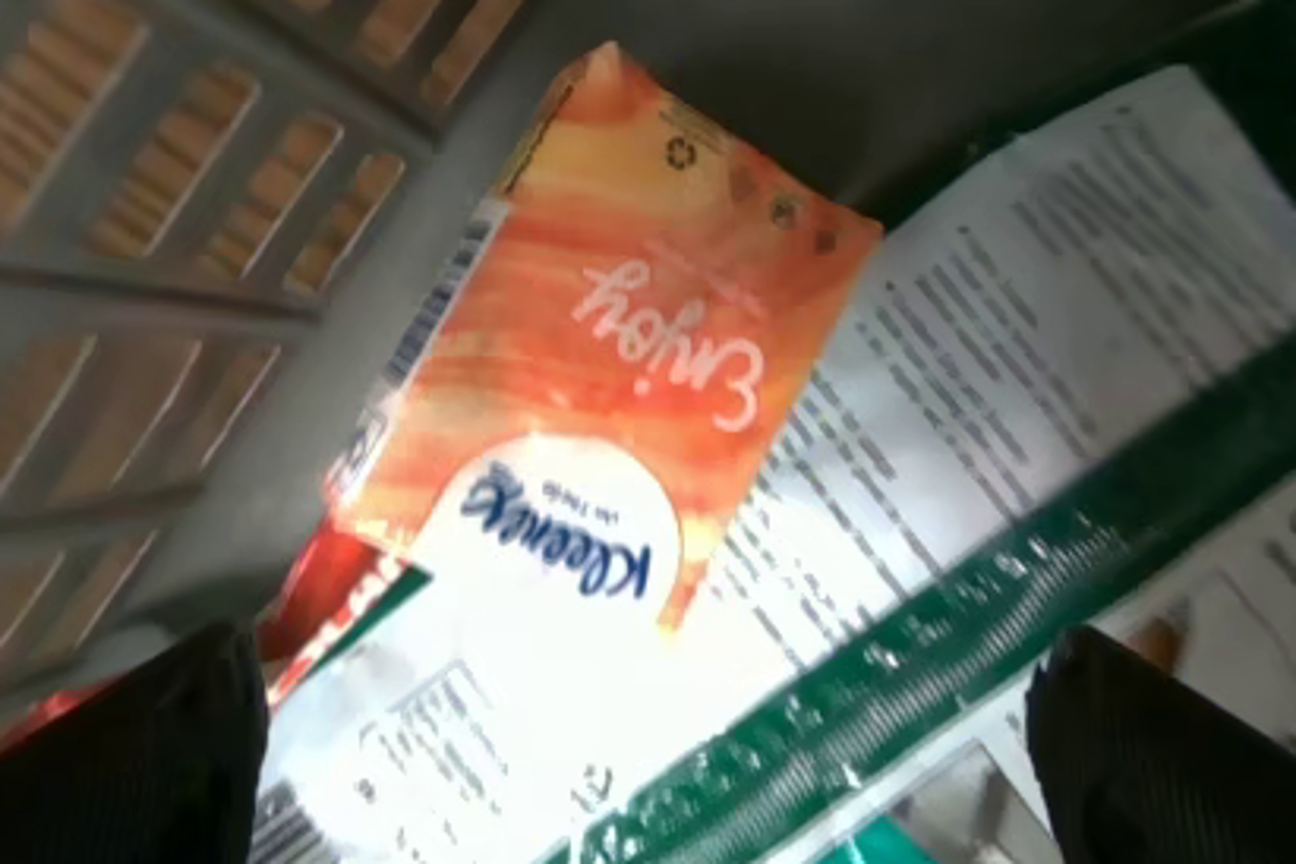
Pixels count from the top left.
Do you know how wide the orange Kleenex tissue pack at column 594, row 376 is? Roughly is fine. Around 5 cm across.
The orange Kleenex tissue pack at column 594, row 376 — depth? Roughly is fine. The depth is 14 cm.
